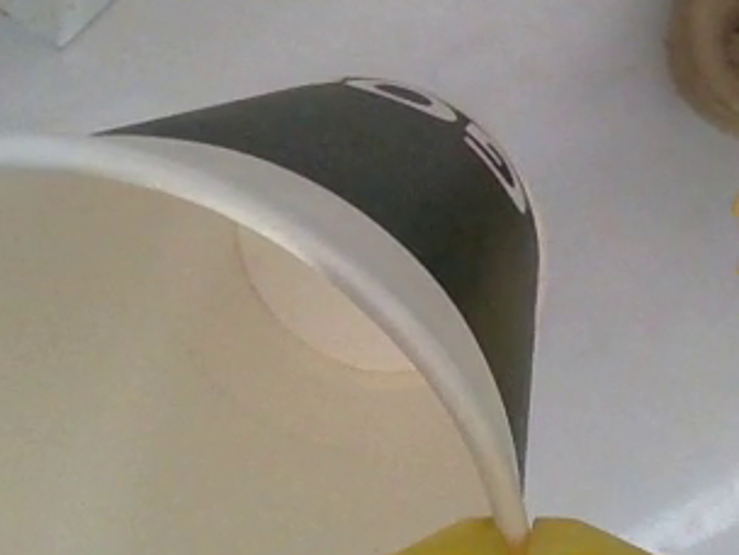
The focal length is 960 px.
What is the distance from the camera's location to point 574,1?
40.1 cm

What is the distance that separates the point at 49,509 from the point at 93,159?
0.240 ft

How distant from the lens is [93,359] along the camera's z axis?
151mm

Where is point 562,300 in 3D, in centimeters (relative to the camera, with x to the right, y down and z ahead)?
(8.4, 1.0, 40.7)

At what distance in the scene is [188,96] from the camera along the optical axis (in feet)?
1.355

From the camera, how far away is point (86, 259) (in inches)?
5.63

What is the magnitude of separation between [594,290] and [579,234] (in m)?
0.025

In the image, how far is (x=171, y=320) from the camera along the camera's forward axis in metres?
0.165

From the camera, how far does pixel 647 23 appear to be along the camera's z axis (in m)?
0.400

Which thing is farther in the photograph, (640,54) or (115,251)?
(640,54)

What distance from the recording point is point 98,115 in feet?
1.361

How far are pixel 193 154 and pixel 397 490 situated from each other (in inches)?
3.38

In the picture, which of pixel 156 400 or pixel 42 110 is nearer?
pixel 156 400

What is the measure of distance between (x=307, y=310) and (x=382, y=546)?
0.050 m

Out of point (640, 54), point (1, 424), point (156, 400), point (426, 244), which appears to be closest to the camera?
point (426, 244)

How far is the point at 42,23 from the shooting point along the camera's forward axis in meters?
0.389

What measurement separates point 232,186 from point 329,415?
0.097 meters

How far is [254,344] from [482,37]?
0.863 feet

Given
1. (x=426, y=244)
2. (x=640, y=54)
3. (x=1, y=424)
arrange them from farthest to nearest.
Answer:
(x=640, y=54) → (x=1, y=424) → (x=426, y=244)

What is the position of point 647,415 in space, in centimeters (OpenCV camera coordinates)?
(12.1, 6.0, 40.7)

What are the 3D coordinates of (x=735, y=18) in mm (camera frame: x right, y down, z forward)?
(139, -99, 345)

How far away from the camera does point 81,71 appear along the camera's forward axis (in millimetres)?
415

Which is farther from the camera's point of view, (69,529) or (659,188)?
(659,188)
